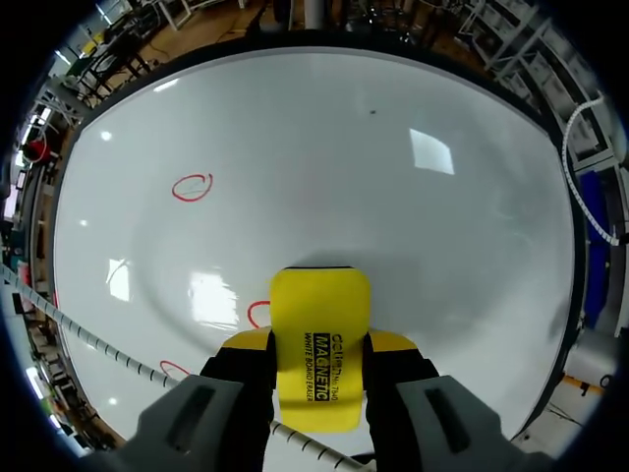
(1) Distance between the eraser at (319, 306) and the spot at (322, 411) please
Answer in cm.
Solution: 6.3 cm
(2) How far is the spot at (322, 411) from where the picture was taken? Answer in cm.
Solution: 8.3 cm
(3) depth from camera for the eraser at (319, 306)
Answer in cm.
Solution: 8.8 cm
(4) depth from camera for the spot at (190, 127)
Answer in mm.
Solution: 133 mm
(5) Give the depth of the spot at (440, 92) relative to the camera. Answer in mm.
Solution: 139 mm
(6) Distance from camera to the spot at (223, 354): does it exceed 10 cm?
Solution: no
